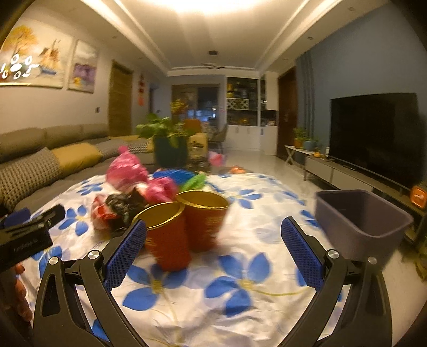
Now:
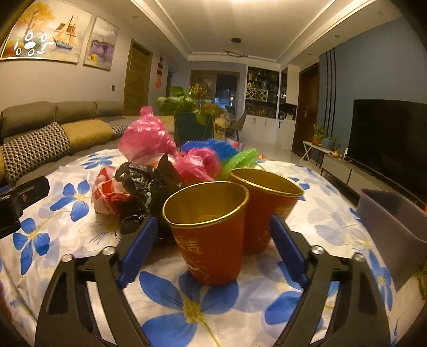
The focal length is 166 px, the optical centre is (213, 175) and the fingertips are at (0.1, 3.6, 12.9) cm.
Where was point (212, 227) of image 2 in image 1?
[156, 231]
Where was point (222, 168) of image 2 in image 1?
[179, 190]
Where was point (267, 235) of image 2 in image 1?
[207, 237]
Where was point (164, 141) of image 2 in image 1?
[138, 173]
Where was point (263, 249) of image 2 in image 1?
[210, 248]
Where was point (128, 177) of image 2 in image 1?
[113, 203]
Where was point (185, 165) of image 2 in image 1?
[150, 192]
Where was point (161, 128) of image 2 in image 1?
[135, 163]
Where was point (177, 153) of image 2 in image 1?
[150, 180]
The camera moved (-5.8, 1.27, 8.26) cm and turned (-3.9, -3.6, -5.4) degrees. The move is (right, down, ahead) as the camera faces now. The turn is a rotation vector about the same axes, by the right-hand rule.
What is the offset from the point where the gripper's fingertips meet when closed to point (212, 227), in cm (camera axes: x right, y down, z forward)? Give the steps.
In image 1: (156, 231)
Lens distortion: too large to triangulate
Estimated depth ≈ 9.8 cm
Right of the camera ≈ 0.0 cm
Down from the camera ≈ 3.2 cm
Offset = (right, down, depth) - fingertips = (0.0, 3.2, 9.8) - (0.1, 3.6, 12.9) = (-0.1, -0.4, -3.1) cm
If I closed now, would that point be between the fingertips? maybe
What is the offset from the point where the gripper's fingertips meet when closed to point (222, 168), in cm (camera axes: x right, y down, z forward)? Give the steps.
In image 1: (179, 190)
Lens distortion: small
Corrected for the turn = (179, 190) rotated by (3.9, 3.6, 5.4) degrees = (189, 176)
Disparity in x = 189 - 222 = -33 px
Pixels from centre = 189 - 213 = -24 px
Depth = (focal length · move right - pixels from centre · move ahead) / disparity = (166 · (-5.8) - (-24) · 8.26) / (-33) = (-962.8 - (-198.24)) / (-33) = -764.56 / (-33) = 23.2 cm
Right of the camera = (x - centre x) · depth / focal length = (222 - 213) · 23.2 / 166 = 1.3 cm
Down from the camera = (y - centre y) · depth / focal length = (168 - 175) · 23.2 / 166 = -1.0 cm
Offset = (right, down, depth) - fingertips = (1.3, -1.0, 23.2) - (0.1, 3.6, 12.9) = (1.2, -4.6, 10.3) cm
If I closed now, would that point be between the fingertips? no
